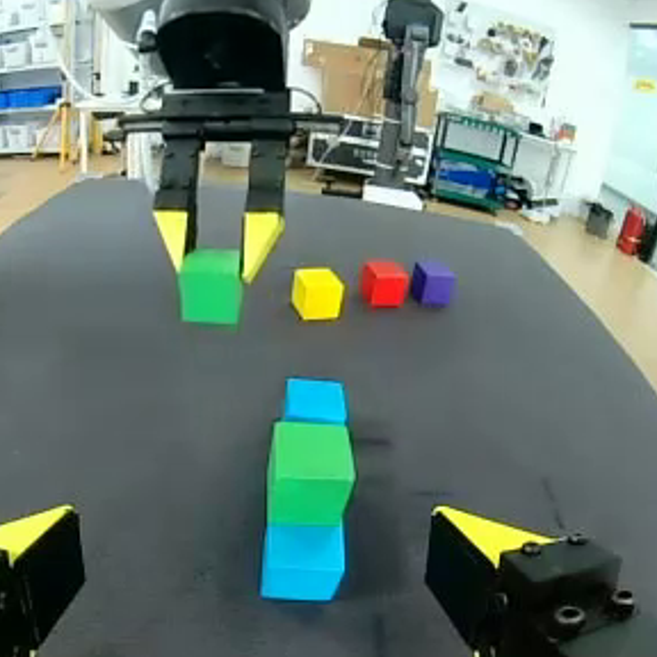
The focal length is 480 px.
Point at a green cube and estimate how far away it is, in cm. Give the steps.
Location: (311, 459)
Edge pixels: (311, 423), (311, 523)
Span in pixels = 523 - 423 = 100 px
True span ≈ 4.0 cm
Depth = focal length · true span / span in pixels = 480 · 4.0 / 100 = 19.2 cm
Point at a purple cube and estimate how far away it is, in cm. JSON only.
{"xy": [432, 284], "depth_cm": 41.5}
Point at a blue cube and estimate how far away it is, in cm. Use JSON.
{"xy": [299, 555], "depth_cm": 17.3}
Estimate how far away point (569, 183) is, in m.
4.06
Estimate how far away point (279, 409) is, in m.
0.29
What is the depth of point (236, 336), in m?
0.35
